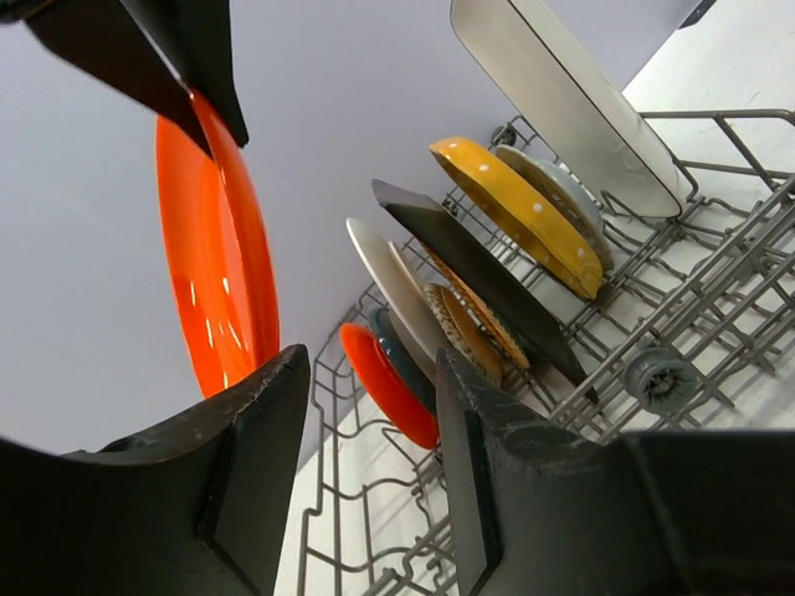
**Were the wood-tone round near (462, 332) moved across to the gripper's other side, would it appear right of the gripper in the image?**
no

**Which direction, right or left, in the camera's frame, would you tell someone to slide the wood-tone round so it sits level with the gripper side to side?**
left

